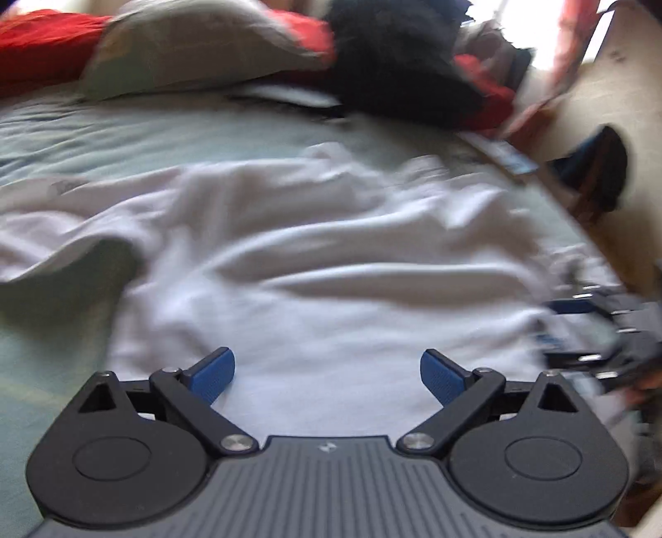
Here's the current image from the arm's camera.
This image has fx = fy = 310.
(1) How far from the camera would you say the surface at (382, 60) is?
Solution: Approximately 42.9 centimeters
(2) Which is the closer of the two, the surface at (317, 435) or the surface at (351, 242)?
Solution: The surface at (317, 435)
(3) What depth would a depth sensor at the camera report for the surface at (289, 382)?
Solution: Approximately 14.6 centimeters
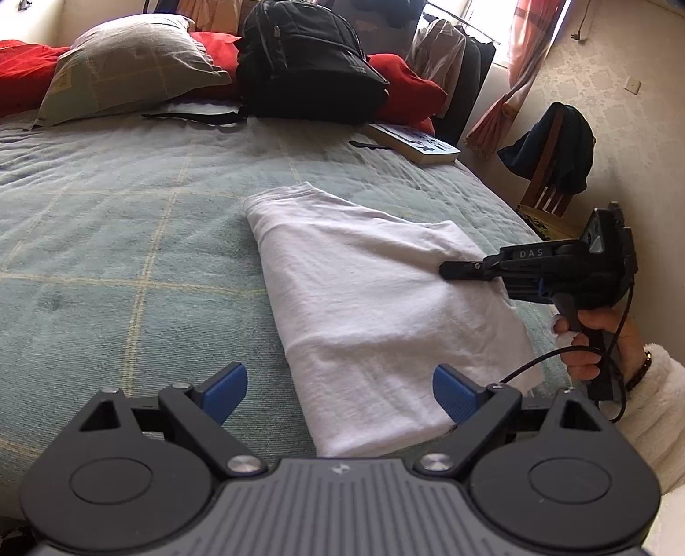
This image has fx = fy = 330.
(4) How far from the camera would you say the surface at (371, 285) is?
Solution: Approximately 27.4 centimeters
(5) Which is the closer of the two, the surface at (346, 465) or the surface at (395, 363)?
Solution: The surface at (346, 465)
(6) What depth would a depth sensor at the camera report for the surface at (341, 12)?
Solution: Approximately 135.1 centimeters
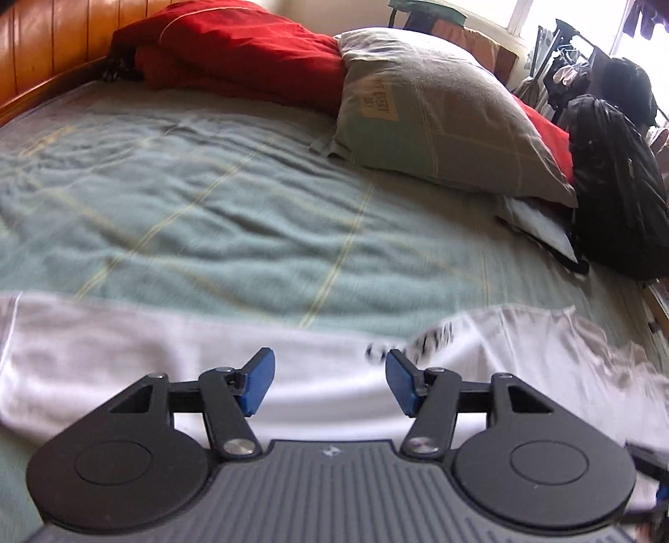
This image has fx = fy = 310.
(7) How far from the camera would you say the surface at (521, 266) is?
Solution: Approximately 36.0 centimeters
(8) Which is the closer of the two, the surface at (115, 275) or the surface at (535, 354)?
Solution: The surface at (115, 275)
(9) What depth would a depth sensor at the camera report for the surface at (297, 379)?
Solution: Approximately 19.1 centimeters
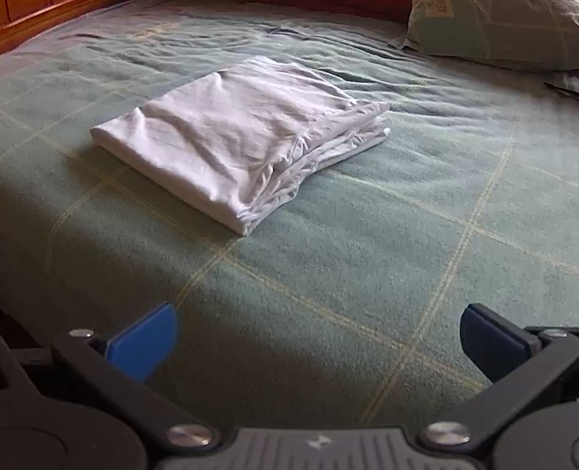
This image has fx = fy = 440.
(10) How far from the camera would you say the surface at (409, 371) is?
Solution: Approximately 26.9 centimeters
(11) Which is the closer of the two, the surface at (34, 153) or the surface at (501, 328)?
Solution: The surface at (501, 328)
(12) What depth would a depth sensor at the camera report for the surface at (161, 419)?
Solution: Approximately 6.9 centimeters
